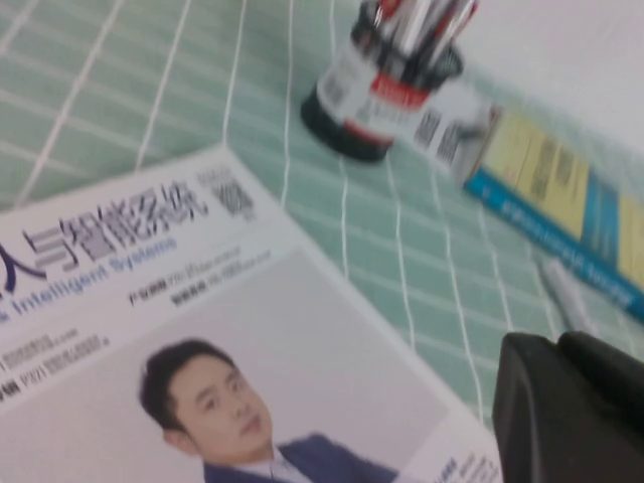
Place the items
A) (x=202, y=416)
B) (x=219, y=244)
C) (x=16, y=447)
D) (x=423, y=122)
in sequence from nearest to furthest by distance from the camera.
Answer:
(x=16, y=447)
(x=202, y=416)
(x=219, y=244)
(x=423, y=122)

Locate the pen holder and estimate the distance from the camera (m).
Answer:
[377, 85], 0.445 m

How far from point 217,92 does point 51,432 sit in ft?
0.952

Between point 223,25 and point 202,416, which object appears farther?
point 223,25

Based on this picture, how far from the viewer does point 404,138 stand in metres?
0.557

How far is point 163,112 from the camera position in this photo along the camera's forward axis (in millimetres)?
409

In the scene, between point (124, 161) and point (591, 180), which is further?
point (591, 180)

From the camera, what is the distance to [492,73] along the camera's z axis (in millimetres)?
793

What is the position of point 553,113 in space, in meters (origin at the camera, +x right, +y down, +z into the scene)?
(0.316, -0.181, 0.815)

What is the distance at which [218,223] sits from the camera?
348 mm

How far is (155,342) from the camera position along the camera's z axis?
0.284 meters

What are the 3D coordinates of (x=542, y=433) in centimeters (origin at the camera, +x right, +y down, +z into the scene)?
(3.0, 2.4, 8.0)

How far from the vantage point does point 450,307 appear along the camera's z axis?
43.1 cm

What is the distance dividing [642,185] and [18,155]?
76.2cm

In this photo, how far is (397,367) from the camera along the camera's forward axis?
1.150 ft

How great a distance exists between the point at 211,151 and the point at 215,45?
156mm

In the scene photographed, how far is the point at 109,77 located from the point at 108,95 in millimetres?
18

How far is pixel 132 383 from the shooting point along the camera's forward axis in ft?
0.875
